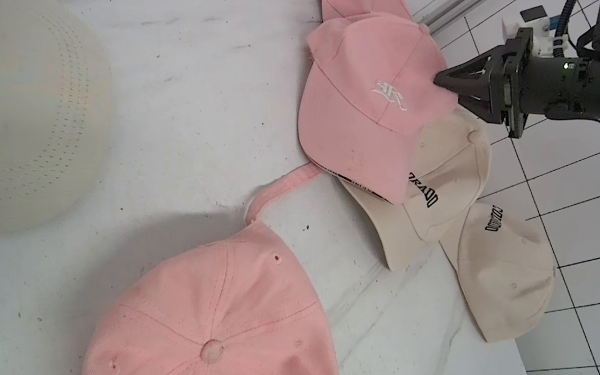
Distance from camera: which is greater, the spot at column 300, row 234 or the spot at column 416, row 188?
spot at column 416, row 188
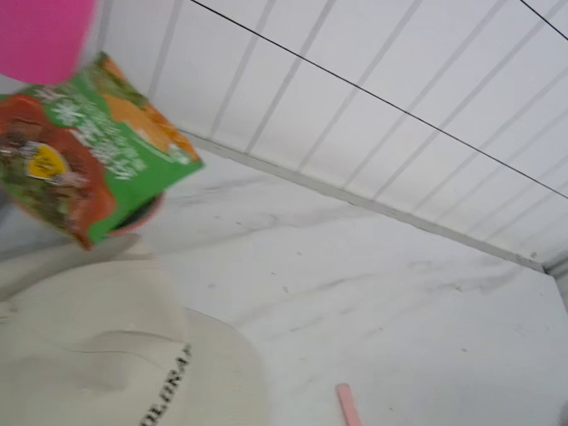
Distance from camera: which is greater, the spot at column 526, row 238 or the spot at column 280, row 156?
spot at column 526, row 238
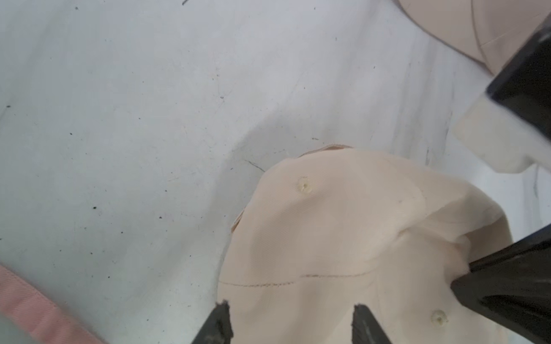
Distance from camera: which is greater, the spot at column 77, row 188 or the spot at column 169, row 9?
spot at column 169, row 9
